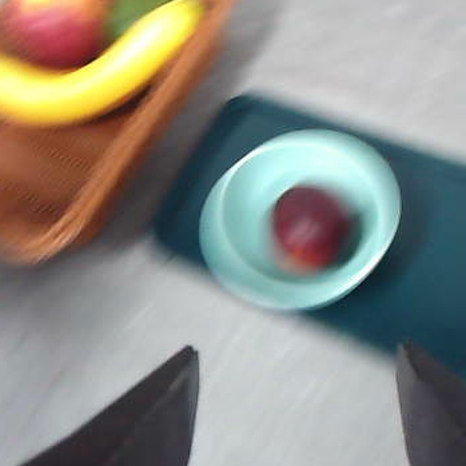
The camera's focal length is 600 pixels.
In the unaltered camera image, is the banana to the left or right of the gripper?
left
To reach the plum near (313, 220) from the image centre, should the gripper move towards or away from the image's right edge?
towards
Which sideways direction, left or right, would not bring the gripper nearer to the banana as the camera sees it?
right
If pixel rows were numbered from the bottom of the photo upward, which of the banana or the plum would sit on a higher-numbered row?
the banana
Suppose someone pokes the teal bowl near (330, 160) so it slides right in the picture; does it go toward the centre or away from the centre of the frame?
away from the centre
